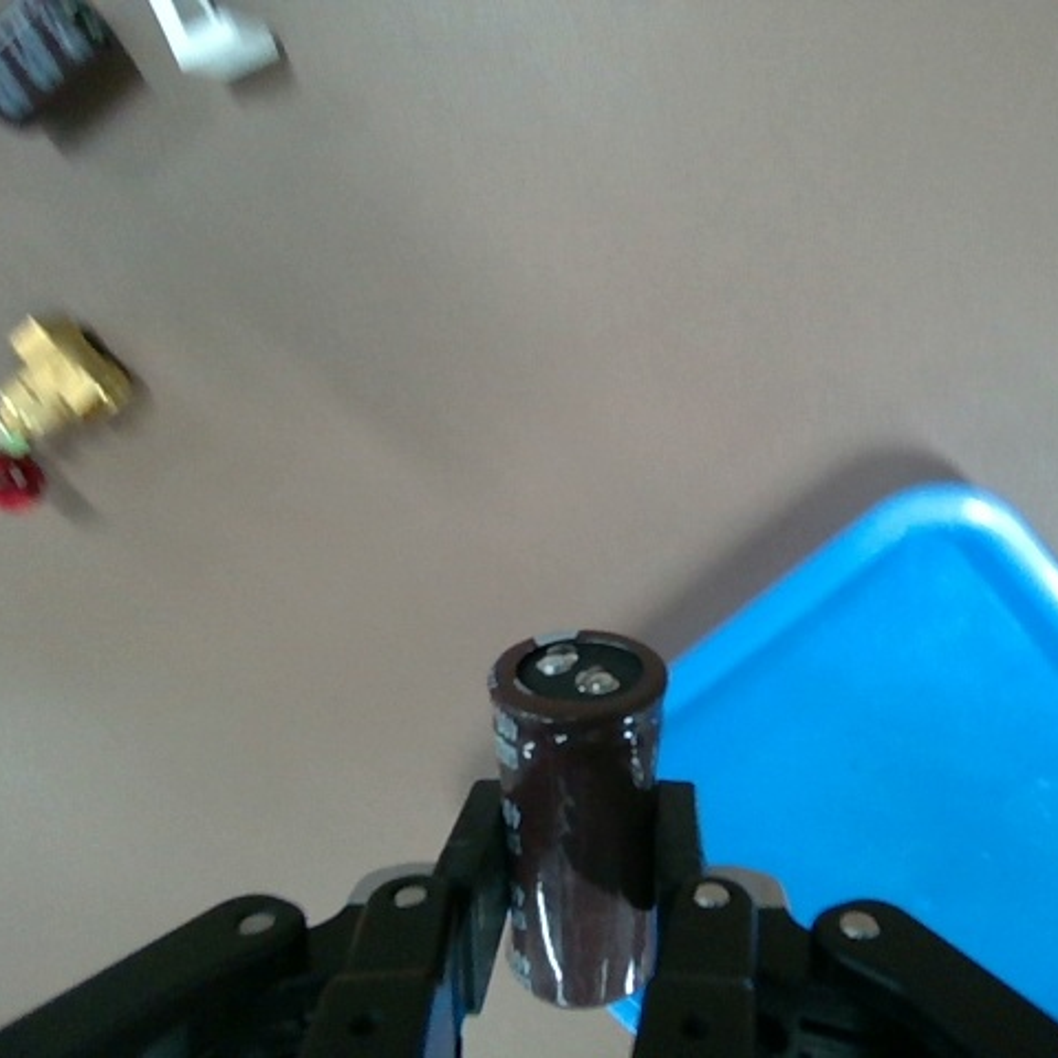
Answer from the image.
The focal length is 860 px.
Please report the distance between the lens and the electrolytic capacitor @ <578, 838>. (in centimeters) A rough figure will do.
14 centimeters
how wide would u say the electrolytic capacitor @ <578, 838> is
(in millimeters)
24 millimeters
